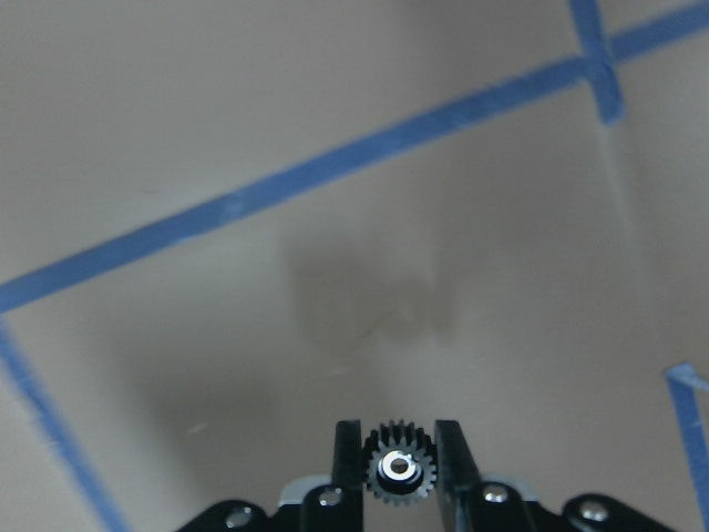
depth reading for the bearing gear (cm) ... 13.4
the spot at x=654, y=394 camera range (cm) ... 21.3
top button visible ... N.
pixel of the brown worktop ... x=222, y=89
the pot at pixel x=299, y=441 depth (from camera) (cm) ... Not visible.
